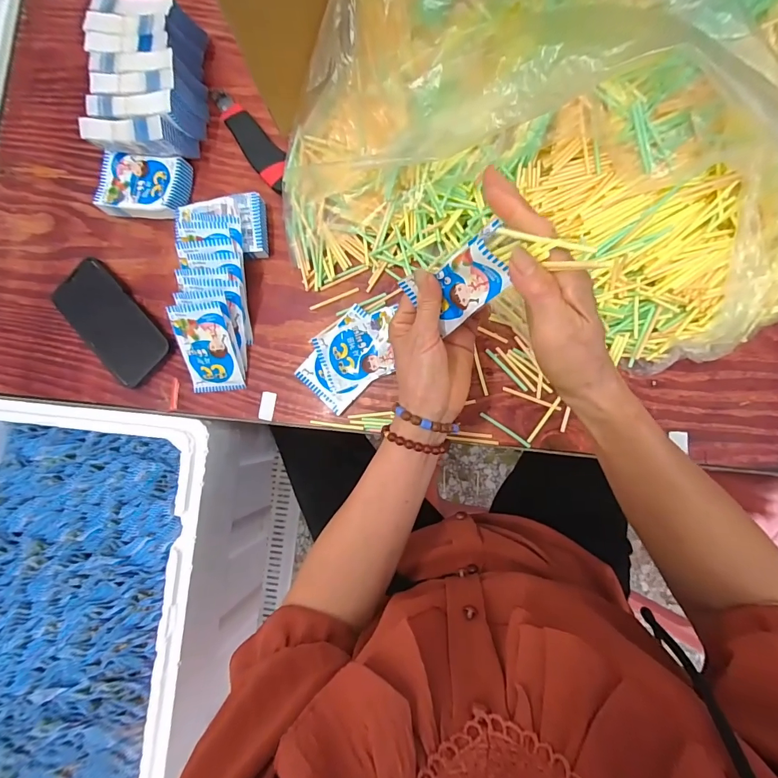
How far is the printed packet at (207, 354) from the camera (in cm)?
46.3
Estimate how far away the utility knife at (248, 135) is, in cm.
49.2
